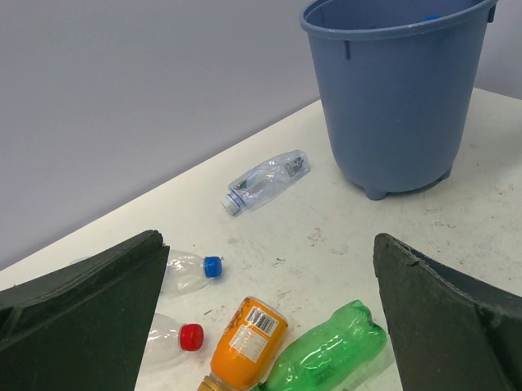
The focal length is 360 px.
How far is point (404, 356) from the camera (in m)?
0.111
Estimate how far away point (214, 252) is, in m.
0.575
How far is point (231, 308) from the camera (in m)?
0.489
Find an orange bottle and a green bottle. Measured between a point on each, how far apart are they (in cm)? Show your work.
Orange bottle: at (256, 329), depth ~ 39.1 cm
Green bottle: at (343, 343), depth ~ 36.9 cm
Gap across the image ~ 9.2 cm
Depth gap = 39.1 - 36.9 = 2.2 cm
Straight-line distance = sqrt(gap across the image**2 + depth gap**2) = sqrt(9.2**2 + 2.2**2) = 9.5 cm
